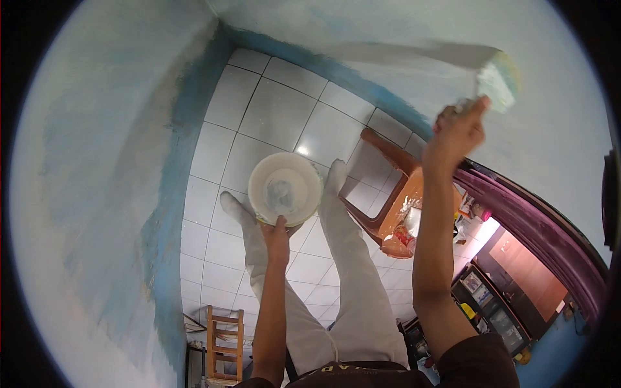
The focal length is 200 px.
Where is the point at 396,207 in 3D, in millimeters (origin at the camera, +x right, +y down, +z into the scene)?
(322, 27, 735)

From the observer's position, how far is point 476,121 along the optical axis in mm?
179

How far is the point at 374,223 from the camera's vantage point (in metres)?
0.790

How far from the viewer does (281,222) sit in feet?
1.487

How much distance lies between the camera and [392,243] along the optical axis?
83.0cm

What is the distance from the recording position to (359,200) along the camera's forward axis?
3.742ft

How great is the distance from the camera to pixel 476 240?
184.0 cm

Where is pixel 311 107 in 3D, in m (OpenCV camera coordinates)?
(-0.014, -0.433, 0.863)

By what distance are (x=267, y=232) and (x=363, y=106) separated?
793mm

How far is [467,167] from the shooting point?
850mm

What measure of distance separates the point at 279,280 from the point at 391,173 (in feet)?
3.181

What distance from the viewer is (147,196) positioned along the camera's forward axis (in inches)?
17.49

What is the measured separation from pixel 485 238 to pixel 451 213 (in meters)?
2.544

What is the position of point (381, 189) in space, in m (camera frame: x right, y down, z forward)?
(0.404, -0.065, 1.155)

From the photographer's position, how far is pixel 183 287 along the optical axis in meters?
1.162
